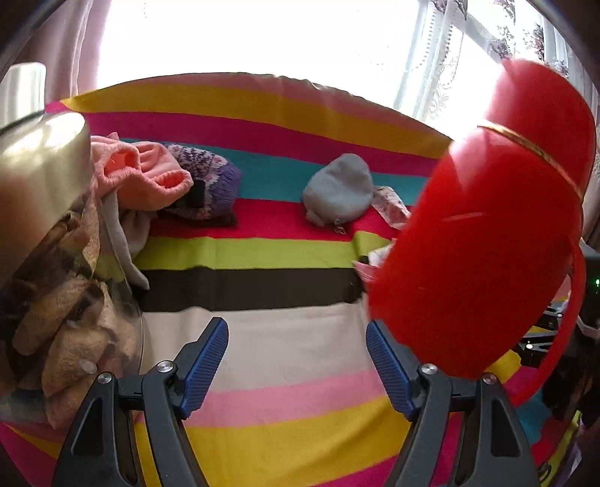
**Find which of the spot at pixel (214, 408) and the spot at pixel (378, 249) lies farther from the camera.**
The spot at pixel (378, 249), by depth.

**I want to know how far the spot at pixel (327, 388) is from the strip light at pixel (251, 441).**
The camera can't see the strip light from here.

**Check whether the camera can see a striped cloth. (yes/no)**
yes

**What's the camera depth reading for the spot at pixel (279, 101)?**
The spot at pixel (279, 101) sits about 23.4 cm away.

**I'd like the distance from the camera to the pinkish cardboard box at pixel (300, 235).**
There isn't a pinkish cardboard box in this view.

